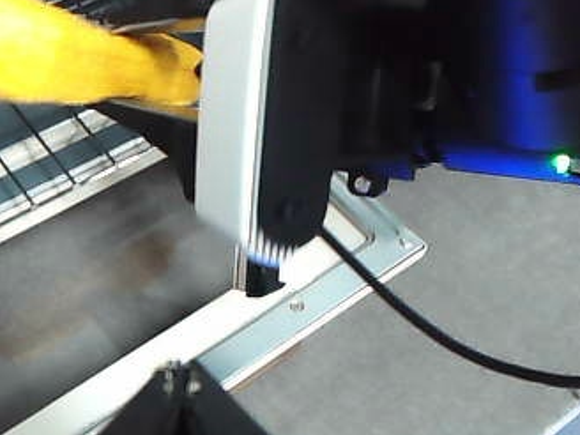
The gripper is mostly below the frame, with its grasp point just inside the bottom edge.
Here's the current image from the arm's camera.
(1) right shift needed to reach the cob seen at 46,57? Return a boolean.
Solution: false
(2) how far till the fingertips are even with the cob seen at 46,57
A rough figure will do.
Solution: around 5 in
